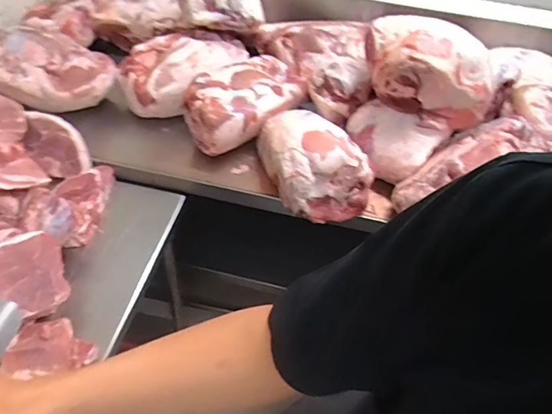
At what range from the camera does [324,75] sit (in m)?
1.051

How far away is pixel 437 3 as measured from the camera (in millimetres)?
1345

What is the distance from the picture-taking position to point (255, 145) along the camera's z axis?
45.15 inches

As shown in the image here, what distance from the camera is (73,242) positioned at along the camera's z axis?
92.8cm

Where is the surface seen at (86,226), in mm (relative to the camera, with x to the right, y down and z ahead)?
(-396, 41, 937)

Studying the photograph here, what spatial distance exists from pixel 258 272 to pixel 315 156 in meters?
0.597

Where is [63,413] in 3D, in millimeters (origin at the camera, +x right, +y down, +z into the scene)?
(-163, 158, 343)

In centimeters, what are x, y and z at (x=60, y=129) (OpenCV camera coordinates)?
(-49.7, -17.9, 103.4)

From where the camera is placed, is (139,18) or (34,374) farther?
(139,18)

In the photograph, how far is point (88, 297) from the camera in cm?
90.2

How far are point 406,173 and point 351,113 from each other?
8.46 inches

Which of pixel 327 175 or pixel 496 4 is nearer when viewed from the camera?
pixel 327 175

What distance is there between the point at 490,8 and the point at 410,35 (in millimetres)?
531

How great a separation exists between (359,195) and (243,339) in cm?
63.3

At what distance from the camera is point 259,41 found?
1262mm

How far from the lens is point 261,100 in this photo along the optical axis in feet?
3.570

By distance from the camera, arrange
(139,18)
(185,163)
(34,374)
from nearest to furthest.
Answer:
(34,374), (185,163), (139,18)

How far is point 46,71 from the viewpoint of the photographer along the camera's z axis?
1.067m

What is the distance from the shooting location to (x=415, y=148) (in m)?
1.001

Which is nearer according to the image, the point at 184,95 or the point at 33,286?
the point at 33,286

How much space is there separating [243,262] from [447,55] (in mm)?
813

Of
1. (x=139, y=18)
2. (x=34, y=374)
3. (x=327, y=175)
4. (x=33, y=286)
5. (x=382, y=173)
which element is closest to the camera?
(x=34, y=374)

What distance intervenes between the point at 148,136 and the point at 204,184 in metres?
0.262
